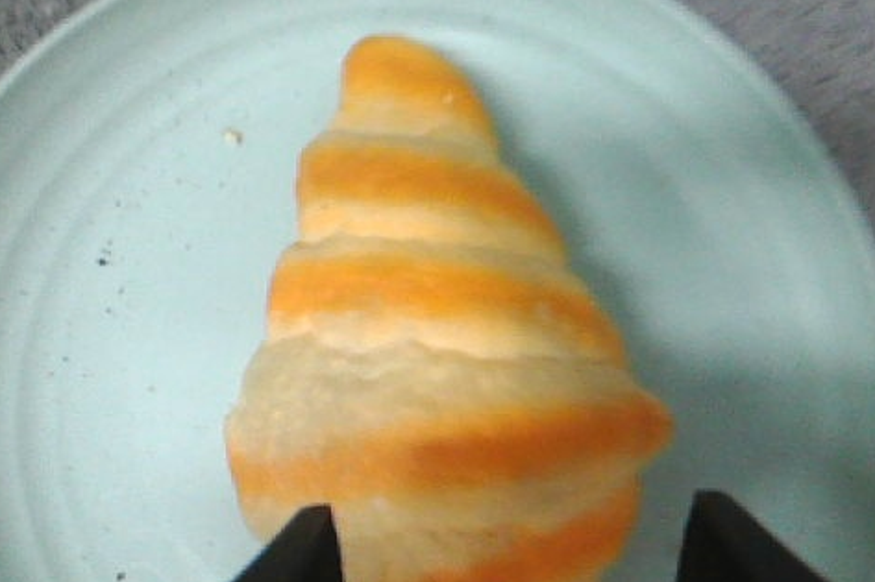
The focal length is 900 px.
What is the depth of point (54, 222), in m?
0.204
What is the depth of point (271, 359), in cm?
17.3
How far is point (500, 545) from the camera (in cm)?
16.1
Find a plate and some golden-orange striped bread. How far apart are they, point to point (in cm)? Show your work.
Plate: pixel (108, 218), depth ~ 20.8 cm
Golden-orange striped bread: pixel (441, 390), depth ~ 16.0 cm
Gap across the image ~ 8.8 cm
Depth gap = 20.8 - 16.0 = 4.8 cm
Straight-line distance = sqrt(gap across the image**2 + depth gap**2) = sqrt(8.8**2 + 4.8**2) = 10.0 cm
